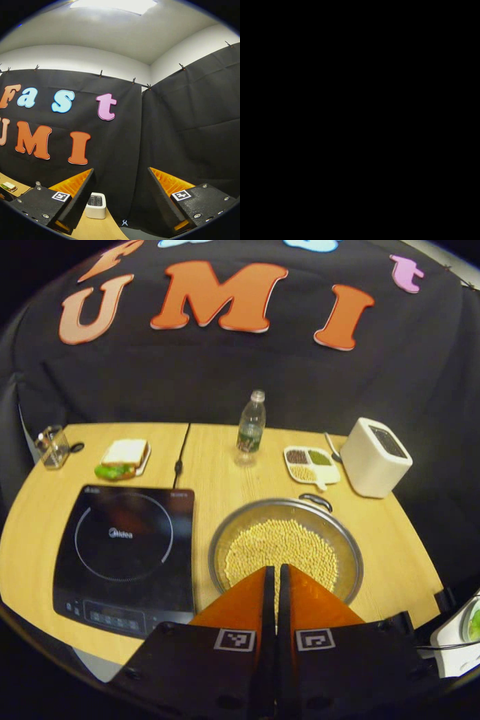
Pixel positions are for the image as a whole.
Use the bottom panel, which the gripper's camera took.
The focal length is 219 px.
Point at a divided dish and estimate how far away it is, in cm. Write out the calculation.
Location: (310, 464)
Endpoints: (284, 457), (340, 474)
Apparent size = √((340 - 284)² + (474 - 457)²) = 59 px
True size ≈ 17.2 cm
Depth = focal length · true size / apparent size = 219 · 17.2 / 59 = 63.8 cm
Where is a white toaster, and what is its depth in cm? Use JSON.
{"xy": [376, 456], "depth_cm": 48.4}
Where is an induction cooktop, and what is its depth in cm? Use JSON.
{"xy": [126, 557], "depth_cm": 27.1}
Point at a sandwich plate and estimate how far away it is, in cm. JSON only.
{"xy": [124, 457], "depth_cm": 45.2}
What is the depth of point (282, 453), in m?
0.680
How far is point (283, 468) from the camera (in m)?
0.622
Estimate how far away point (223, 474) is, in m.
0.552
